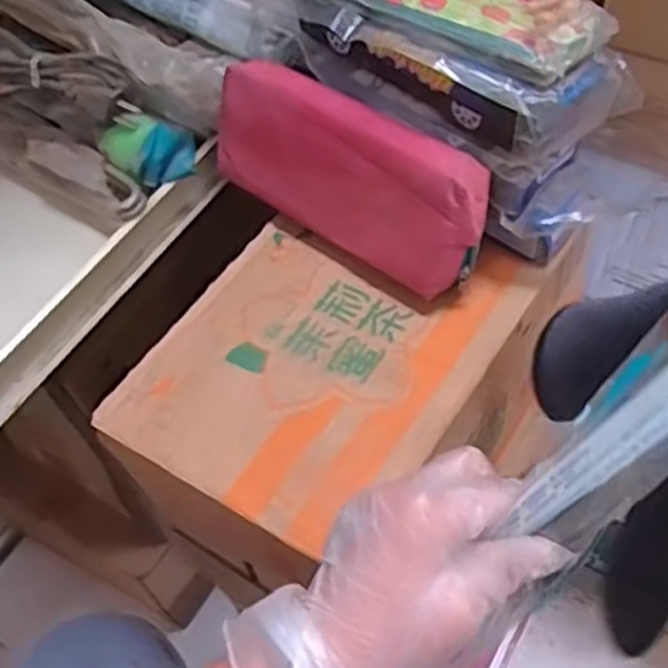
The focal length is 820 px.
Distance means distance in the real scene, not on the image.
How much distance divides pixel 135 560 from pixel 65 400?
0.320 meters

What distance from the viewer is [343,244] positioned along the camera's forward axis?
52.7 cm

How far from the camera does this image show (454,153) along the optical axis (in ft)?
1.544

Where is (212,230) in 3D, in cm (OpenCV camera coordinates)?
(-10.1, -8.6, 68.4)

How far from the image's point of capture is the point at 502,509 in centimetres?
34.3

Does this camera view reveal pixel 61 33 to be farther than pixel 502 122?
Yes

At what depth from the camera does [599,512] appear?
0.342 metres

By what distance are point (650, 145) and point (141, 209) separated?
1.098ft

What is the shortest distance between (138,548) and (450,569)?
0.625 m

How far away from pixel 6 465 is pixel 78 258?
0.436 m

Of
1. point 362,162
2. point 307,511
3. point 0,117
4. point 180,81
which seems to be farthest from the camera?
point 0,117

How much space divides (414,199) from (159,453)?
20.8cm

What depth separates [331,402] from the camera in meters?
0.483

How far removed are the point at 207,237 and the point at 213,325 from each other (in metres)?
0.177

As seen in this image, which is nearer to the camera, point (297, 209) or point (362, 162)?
point (362, 162)

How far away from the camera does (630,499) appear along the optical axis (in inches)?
13.28

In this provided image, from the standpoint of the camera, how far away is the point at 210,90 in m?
0.552

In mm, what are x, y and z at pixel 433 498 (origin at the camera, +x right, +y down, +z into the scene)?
(41, 67, 333)

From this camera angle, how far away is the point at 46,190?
58.2cm

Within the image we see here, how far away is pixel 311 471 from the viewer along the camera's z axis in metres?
0.459

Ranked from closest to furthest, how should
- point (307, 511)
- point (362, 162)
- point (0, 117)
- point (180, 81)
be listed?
1. point (307, 511)
2. point (362, 162)
3. point (180, 81)
4. point (0, 117)

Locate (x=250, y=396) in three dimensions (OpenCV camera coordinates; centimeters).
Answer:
(-5.0, 3.7, 49.4)

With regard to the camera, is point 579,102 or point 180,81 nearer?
point 579,102
